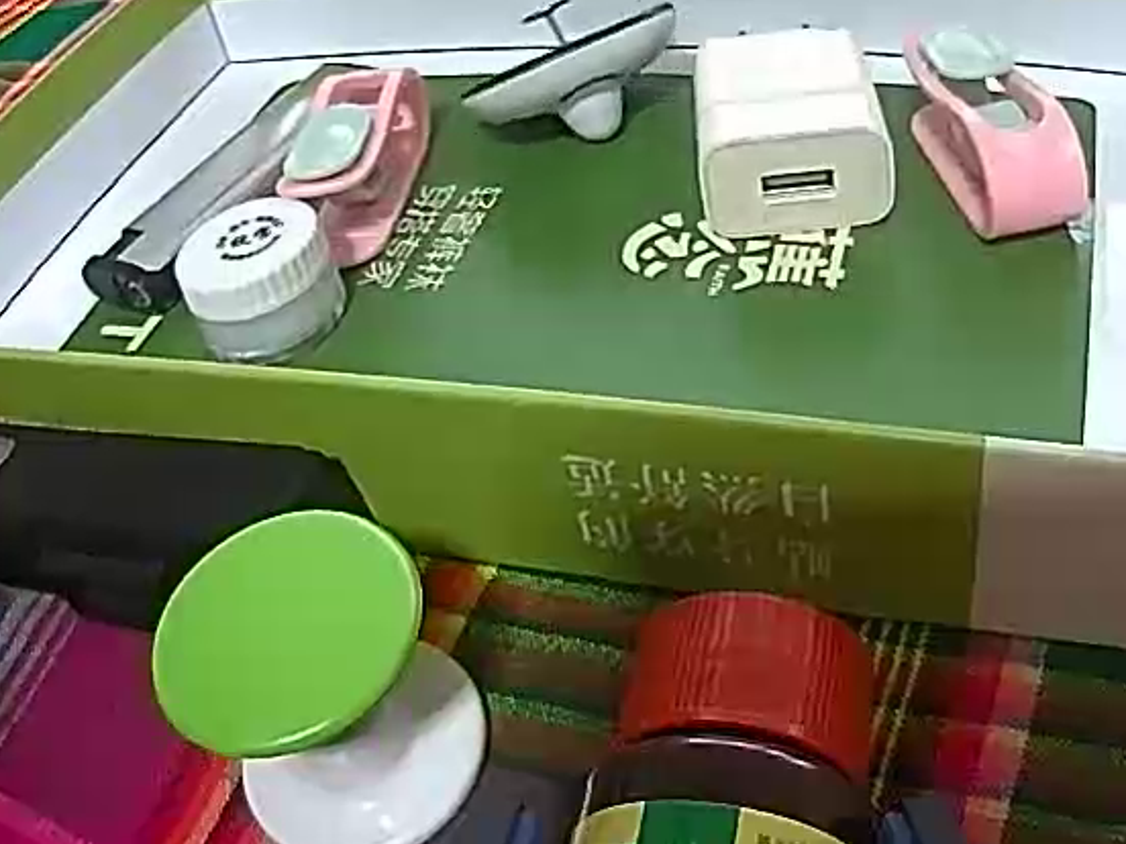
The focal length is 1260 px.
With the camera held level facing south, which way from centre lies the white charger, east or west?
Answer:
West.
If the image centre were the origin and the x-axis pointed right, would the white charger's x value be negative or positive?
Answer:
Positive.
